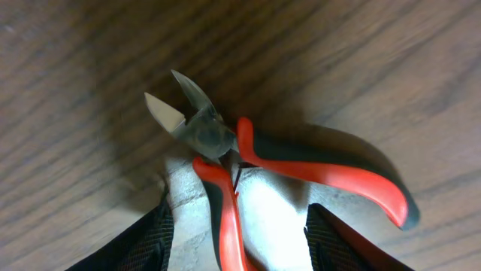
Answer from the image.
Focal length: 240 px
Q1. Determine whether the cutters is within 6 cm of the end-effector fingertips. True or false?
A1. True

